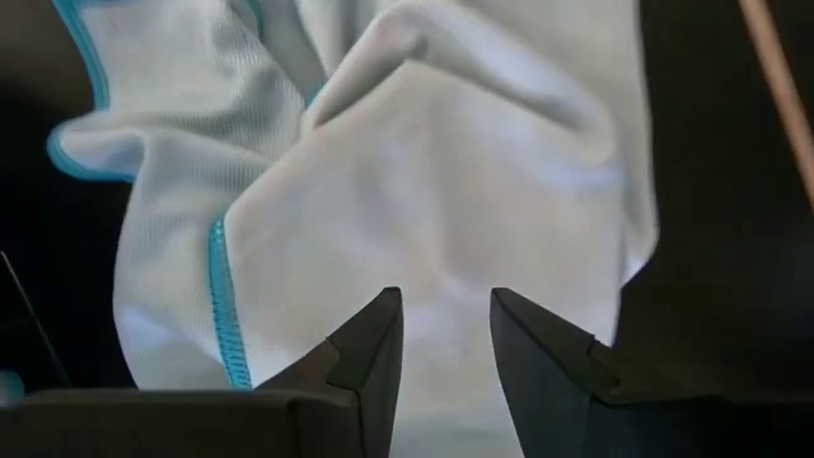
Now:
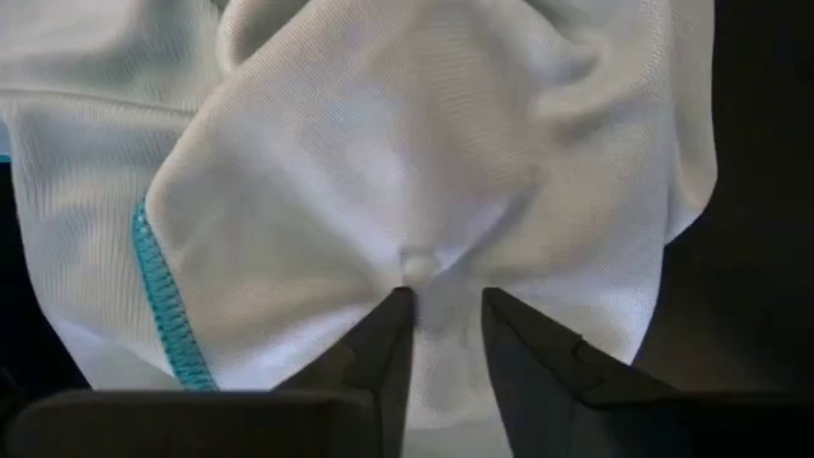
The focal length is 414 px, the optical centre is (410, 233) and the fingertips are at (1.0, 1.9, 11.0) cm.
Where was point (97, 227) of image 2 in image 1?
[185, 229]
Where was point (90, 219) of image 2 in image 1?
[181, 222]
